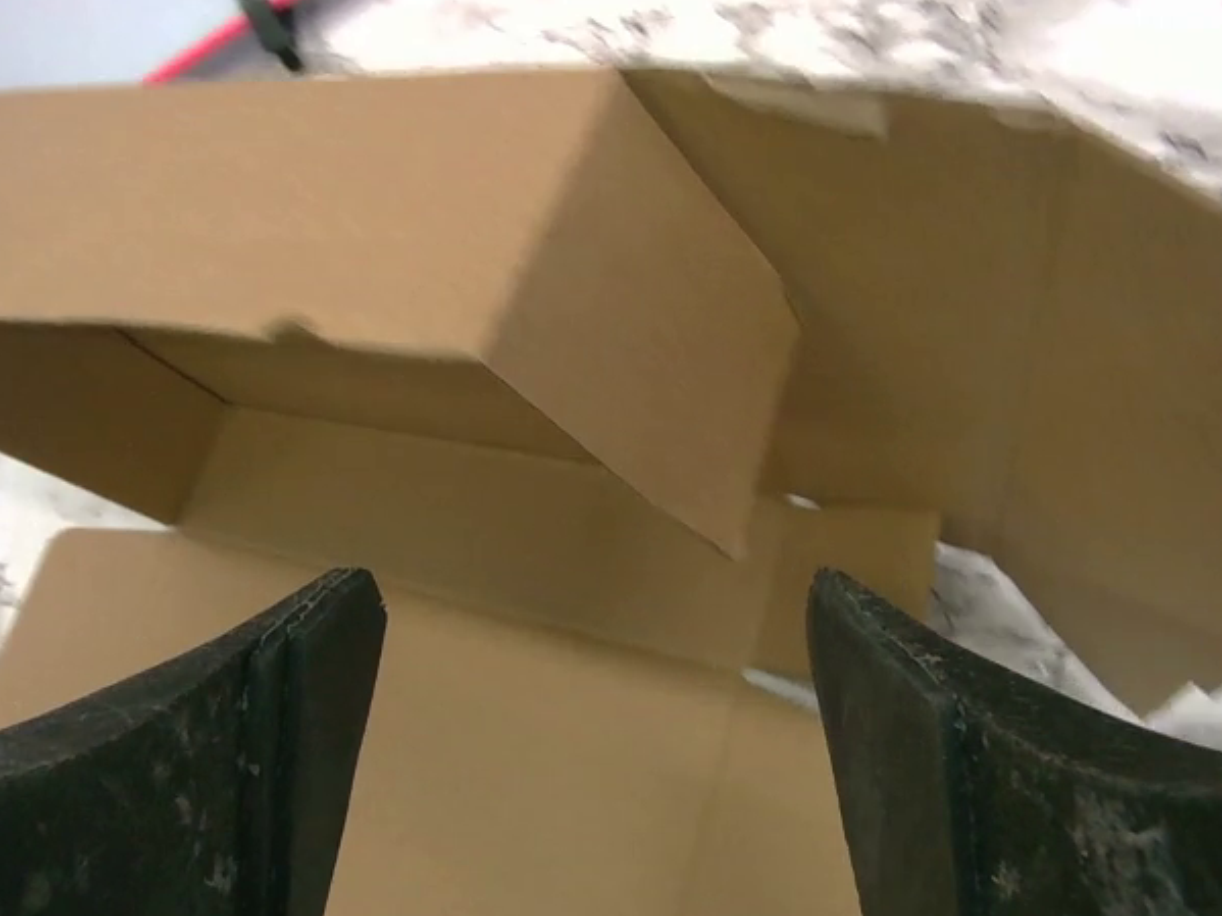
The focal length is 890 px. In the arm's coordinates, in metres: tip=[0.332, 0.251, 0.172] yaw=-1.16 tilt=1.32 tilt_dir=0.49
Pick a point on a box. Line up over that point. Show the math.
Box: pixel (462, 331)
Where the gripper would land: (751, 728)
Offset right in the image ~ -0.002 m
Offset up in the image ~ 0.024 m
Image right, in the arm's axes = (cos(yaw), sin(yaw)) = (cos(-1.16), sin(-1.16)) = (0.399, -0.917)
Image up, in the arm's axes = (-sin(yaw), cos(yaw)) = (0.917, 0.399)
Move = offset right * image right + offset up * image up = -0.002 * (0.399, -0.917) + 0.024 * (0.917, 0.399) = (0.021, 0.011) m
Target = tip + move = (0.332, 0.251) + (0.021, 0.011) = (0.353, 0.262) m
Length of the move = sqrt(0.021**2 + 0.011**2) = 0.024 m
Lined up to begin with (within 0.02 m)? 0.024 >= 0.02, so no
